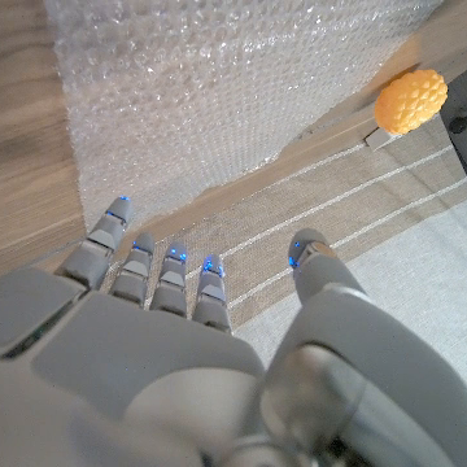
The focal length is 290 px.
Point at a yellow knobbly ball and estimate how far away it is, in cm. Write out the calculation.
Position in the image: (414, 96)
Endpoints: (395, 79), (424, 121)
Apparent size = sqrt((424 - 395)^2 + (121 - 79)^2) = 51 px
Physical size ≈ 8.0 cm
Depth = focal length * physical size / apparent size = 290 * 8.0 / 51 = 45.5 cm
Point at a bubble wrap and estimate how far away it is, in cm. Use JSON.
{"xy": [200, 78], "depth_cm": 22.0}
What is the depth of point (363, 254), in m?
0.822
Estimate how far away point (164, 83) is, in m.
0.208
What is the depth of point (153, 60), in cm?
18.3
